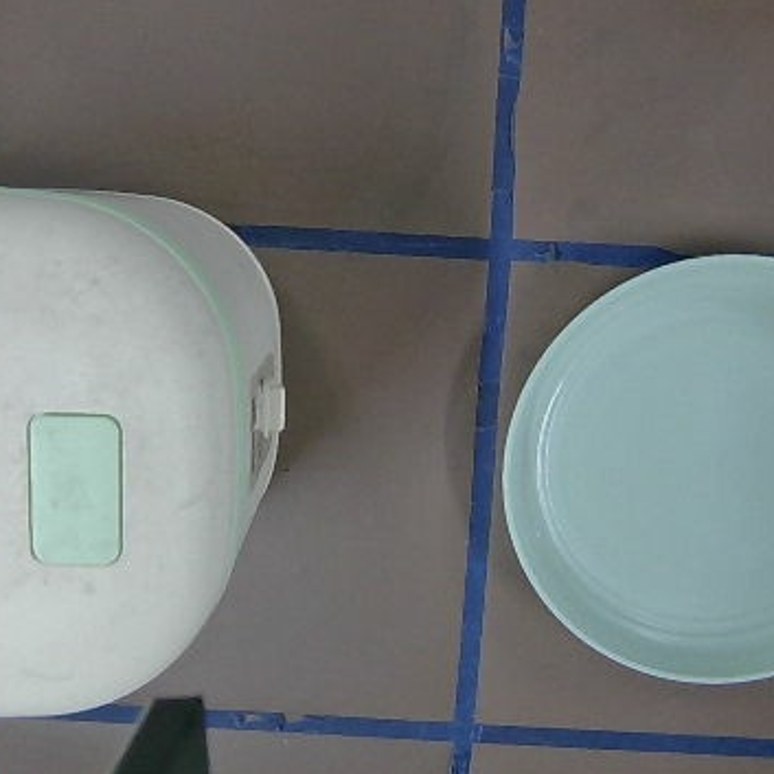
The off-center distance of the small green latch button @ (75, 448) from the gripper centerline is 11.5 cm to the left.
The approach-axis offset between the TCP and the small green latch button @ (75, 448) is 13.2 cm.
